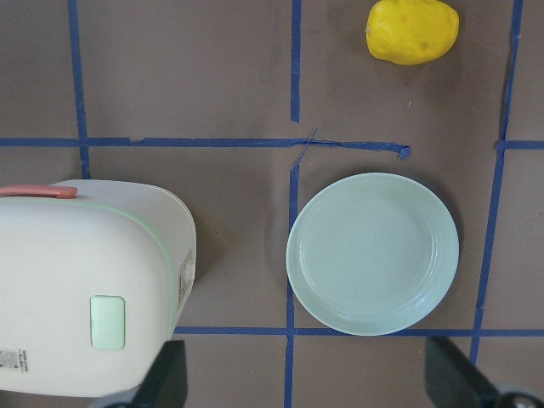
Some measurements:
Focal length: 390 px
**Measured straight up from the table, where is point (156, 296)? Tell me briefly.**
Its height is 17.2 cm.

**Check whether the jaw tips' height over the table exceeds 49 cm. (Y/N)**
N

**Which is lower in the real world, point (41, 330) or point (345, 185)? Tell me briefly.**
It's point (345, 185).

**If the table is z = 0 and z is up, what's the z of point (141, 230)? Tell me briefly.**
Its height is 15.9 cm.

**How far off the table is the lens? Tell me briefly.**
It's 45.5 cm up.

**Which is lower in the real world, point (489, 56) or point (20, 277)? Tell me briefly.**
Point (489, 56) is lower.

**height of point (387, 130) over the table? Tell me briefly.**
It's 0.0 cm up.

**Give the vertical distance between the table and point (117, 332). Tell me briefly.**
It's 18.3 cm up.

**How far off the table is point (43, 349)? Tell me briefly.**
It's 18.5 cm up.

